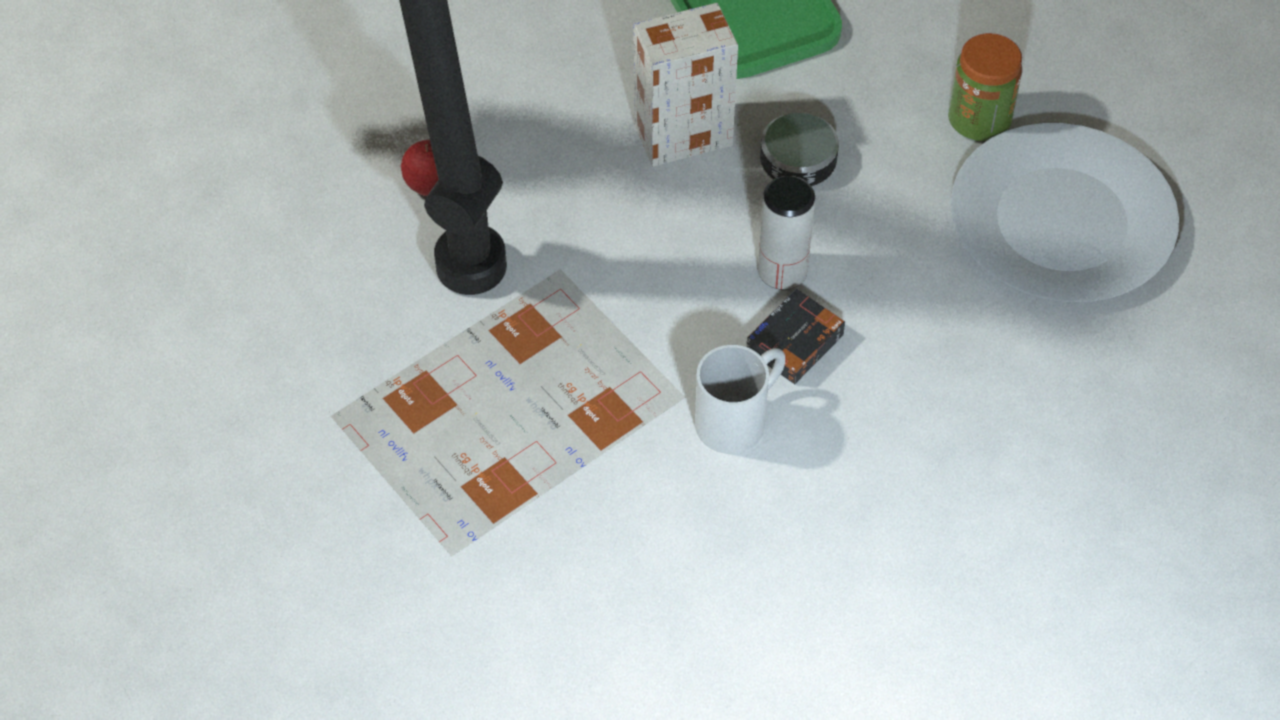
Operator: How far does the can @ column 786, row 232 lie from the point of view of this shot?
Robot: Approx. 227 cm.
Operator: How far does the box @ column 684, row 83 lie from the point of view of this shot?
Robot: Approx. 236 cm.
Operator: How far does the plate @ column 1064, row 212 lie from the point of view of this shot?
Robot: Approx. 241 cm.
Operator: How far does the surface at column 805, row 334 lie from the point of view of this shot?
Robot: Approx. 230 cm.
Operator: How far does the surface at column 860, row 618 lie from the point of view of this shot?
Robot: Approx. 214 cm.
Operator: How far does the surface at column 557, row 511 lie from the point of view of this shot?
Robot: Approx. 221 cm.
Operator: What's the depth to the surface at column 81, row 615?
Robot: Approx. 214 cm.
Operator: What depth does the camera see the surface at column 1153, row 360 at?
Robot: Approx. 231 cm.
